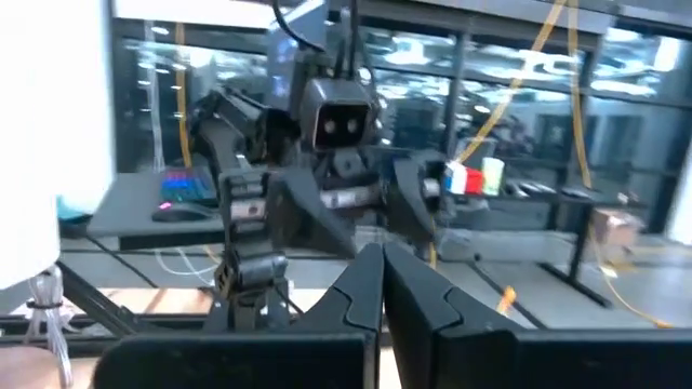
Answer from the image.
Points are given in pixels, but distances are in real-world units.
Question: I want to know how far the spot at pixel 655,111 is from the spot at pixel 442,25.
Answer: About 289 centimetres

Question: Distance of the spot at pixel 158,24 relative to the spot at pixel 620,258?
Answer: About 491 centimetres

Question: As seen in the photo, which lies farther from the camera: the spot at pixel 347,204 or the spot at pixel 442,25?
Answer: The spot at pixel 442,25

